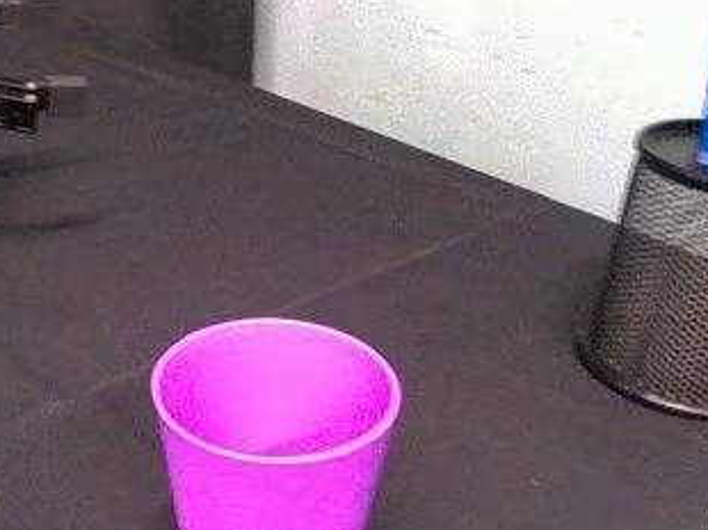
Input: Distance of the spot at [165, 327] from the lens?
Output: 40.7cm
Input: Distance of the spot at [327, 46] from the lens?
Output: 108.7cm
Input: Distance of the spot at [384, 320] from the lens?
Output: 43.0cm
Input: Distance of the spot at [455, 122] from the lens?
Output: 97.4cm
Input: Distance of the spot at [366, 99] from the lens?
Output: 106.3cm
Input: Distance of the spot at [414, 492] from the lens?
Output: 32.2cm
